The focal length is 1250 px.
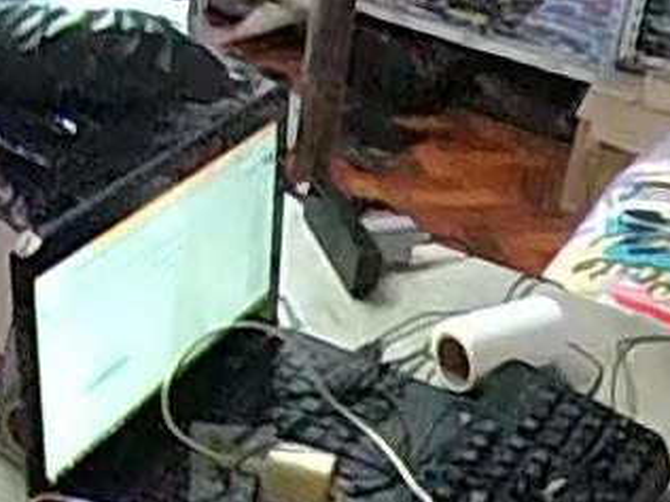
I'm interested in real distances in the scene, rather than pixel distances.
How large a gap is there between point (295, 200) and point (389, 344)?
0.833 feet

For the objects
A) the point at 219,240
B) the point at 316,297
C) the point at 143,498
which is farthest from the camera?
the point at 316,297

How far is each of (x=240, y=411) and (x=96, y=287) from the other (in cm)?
17.1

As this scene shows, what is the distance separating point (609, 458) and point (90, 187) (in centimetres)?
54.2

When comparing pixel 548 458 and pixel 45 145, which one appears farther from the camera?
pixel 45 145

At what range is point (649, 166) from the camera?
165.5 cm

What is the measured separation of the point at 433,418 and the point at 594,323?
23.2 centimetres

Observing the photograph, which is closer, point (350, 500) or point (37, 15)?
point (350, 500)

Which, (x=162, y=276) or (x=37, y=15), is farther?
(x=37, y=15)

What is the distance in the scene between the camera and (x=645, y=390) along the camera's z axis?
41.82 inches

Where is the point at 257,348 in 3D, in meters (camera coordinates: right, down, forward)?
(-0.059, 0.074, 0.947)

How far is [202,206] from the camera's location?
39.43 inches

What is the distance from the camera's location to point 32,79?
1.135 m

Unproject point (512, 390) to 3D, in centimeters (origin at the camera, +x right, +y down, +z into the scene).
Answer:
(13.7, 10.9, 96.9)

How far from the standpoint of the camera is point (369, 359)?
105.6 centimetres

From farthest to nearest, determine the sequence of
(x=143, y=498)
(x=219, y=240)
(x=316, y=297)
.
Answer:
(x=316, y=297) > (x=219, y=240) > (x=143, y=498)

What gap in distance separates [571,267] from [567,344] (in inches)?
14.37

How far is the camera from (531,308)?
109.0cm

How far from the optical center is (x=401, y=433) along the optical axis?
946 millimetres

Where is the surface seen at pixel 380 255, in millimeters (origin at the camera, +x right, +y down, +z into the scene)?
(43, 4, 1169)

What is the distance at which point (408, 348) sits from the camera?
1077mm

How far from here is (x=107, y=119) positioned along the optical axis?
1158 millimetres

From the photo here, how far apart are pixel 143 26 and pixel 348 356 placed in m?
0.367
